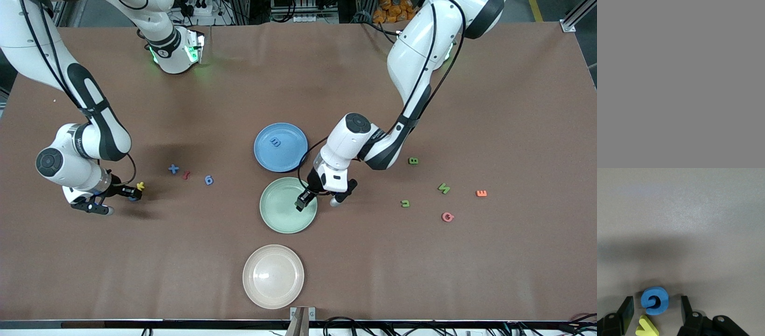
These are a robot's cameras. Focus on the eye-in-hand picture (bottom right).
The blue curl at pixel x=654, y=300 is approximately 3 centimeters in width.
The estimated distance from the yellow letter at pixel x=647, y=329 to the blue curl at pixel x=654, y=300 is 4 centimeters.
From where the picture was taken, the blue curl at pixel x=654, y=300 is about 16 centimeters away.
